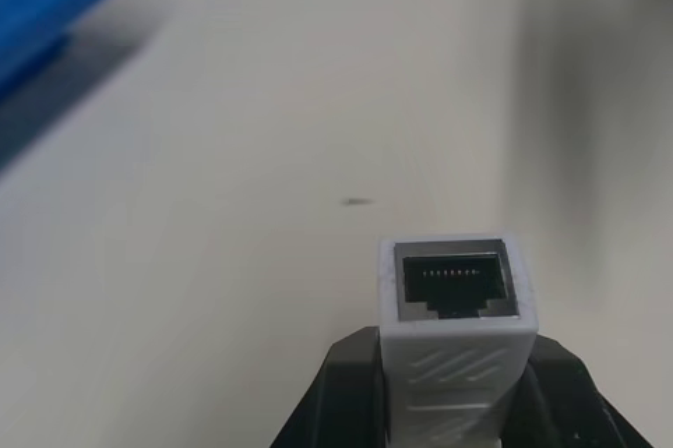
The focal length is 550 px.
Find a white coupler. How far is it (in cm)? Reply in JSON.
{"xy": [453, 323], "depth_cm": 7.4}
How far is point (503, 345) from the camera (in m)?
0.07
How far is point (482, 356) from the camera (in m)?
0.08
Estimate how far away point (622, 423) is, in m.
0.07
